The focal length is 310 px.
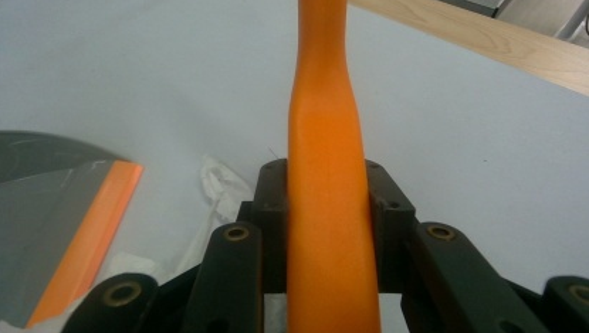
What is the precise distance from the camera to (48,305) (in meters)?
0.15

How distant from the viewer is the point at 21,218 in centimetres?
17.4

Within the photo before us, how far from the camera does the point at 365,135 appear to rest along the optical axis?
204mm

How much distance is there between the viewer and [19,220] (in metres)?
0.17

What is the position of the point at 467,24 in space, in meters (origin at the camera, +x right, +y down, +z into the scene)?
(0.172, -0.141, 0.306)

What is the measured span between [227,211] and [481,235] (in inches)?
5.40

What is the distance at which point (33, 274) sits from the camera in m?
0.16

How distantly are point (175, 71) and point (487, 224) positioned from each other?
0.24 metres

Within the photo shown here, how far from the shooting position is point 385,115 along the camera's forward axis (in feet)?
0.70

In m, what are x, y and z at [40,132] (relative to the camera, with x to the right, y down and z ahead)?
(-0.178, -0.024, 0.213)

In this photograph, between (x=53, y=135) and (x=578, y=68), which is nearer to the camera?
(x=53, y=135)

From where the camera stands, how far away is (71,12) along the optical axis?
0.30 metres

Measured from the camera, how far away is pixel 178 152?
19.9 cm

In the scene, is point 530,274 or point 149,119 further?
point 149,119

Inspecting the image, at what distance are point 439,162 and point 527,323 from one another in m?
0.16

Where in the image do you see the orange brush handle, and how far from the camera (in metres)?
(331, 210), 0.081 metres

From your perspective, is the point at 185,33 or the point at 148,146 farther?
the point at 185,33

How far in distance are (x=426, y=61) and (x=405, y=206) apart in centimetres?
20.9
